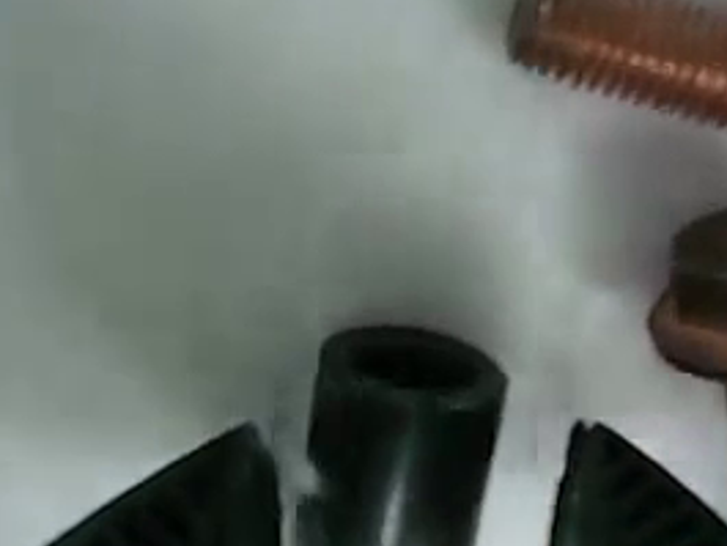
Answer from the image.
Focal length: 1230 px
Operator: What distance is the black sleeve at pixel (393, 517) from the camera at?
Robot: 0.113 meters
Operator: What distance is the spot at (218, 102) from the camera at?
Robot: 0.117 meters
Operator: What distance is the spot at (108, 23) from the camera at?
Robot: 0.115 meters
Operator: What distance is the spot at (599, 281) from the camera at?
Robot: 0.123 meters
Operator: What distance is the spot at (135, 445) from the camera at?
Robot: 0.126 meters
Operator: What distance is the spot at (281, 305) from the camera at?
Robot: 0.123 meters
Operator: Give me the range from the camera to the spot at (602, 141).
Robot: 0.119 meters
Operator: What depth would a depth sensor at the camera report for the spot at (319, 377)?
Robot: 0.117 meters
